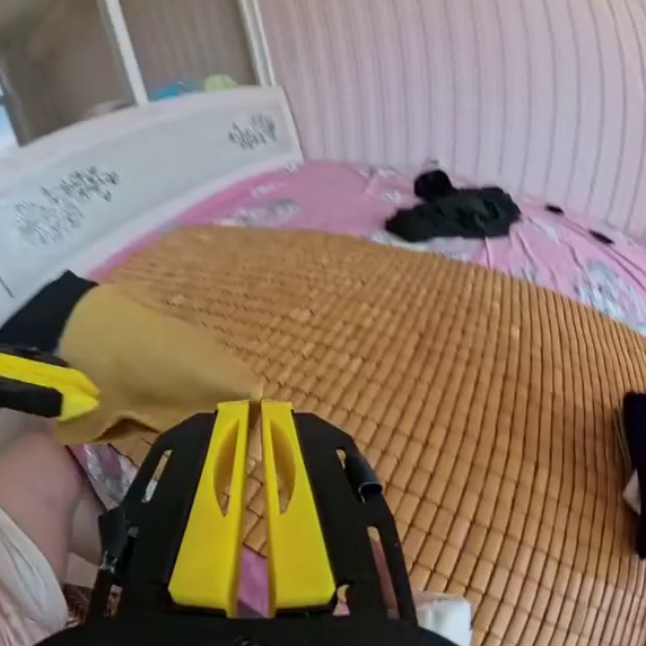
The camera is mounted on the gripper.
* **point x=165, y=209 distance from lens (centimetres):** 124.5
* **measured distance point x=509, y=413 to point x=101, y=261 (centimetres):** 132.6
* **depth at point x=382, y=436 (centimetres):** 44.4
* **point x=92, y=225 camera distance (centimetres):** 96.9
* **point x=150, y=160 vs point x=509, y=413 depth delta (centimetres):** 66.8
* **viewer distance to point x=101, y=261 (centimetres):** 102.0
